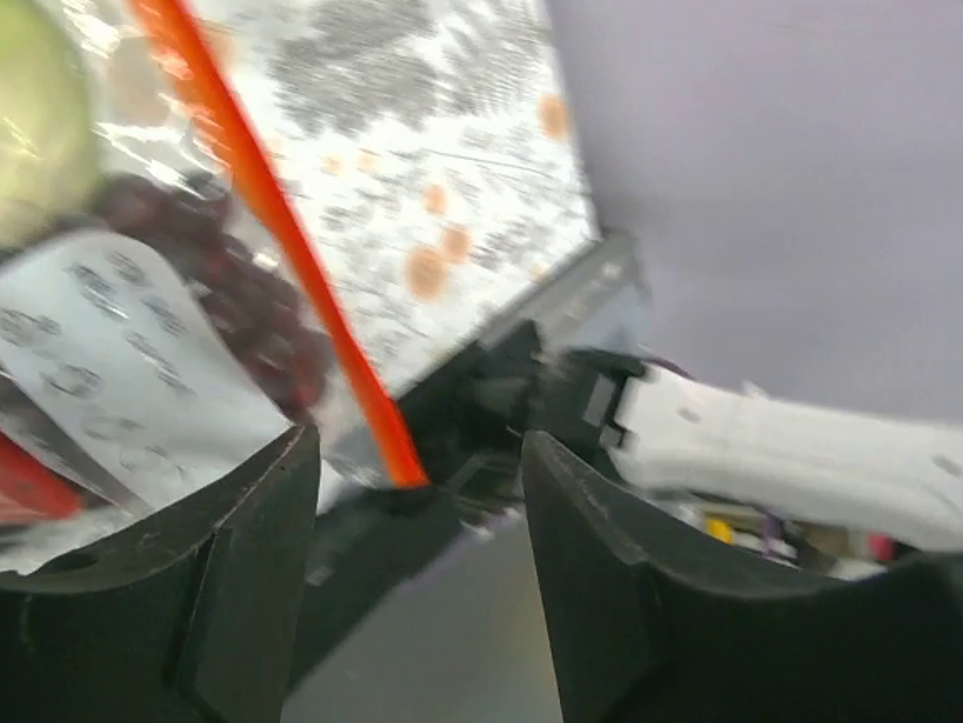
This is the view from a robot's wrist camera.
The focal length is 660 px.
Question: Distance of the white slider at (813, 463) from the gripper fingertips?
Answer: 0.276 metres

